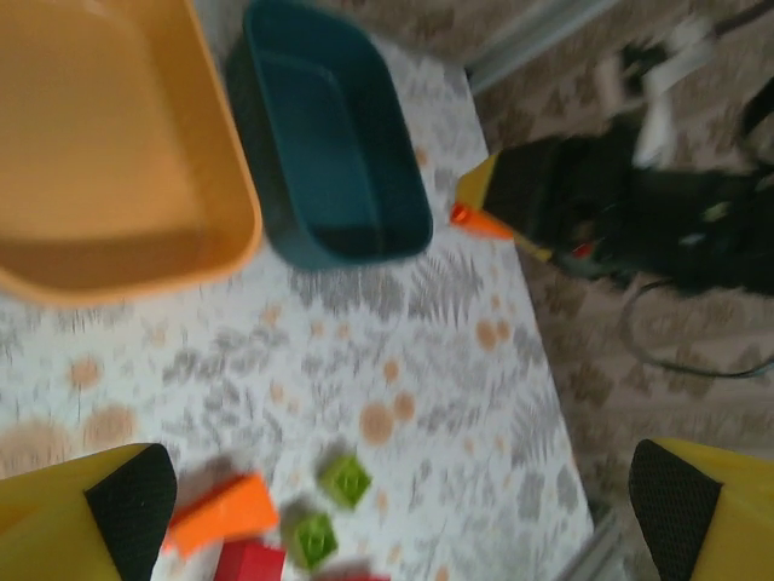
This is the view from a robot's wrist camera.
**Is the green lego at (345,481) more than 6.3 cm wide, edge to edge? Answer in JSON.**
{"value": false}

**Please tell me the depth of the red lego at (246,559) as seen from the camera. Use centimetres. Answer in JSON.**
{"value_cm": 29.7}

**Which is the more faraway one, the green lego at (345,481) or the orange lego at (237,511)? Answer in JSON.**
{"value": "green lego"}

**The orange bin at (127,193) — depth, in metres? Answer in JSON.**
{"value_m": 0.330}

